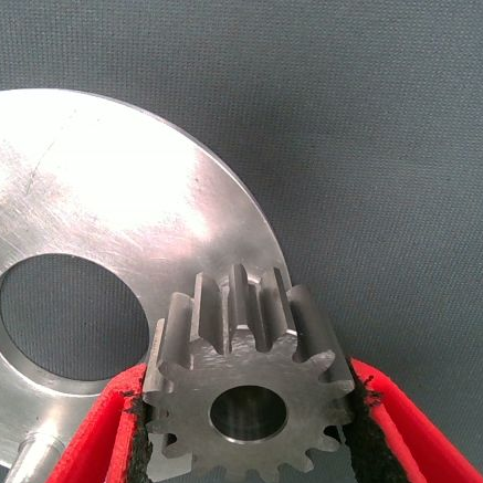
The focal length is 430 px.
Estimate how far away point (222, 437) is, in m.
0.08
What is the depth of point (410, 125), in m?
0.11
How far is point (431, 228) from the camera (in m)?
0.12
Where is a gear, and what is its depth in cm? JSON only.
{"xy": [249, 380], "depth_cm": 7.8}
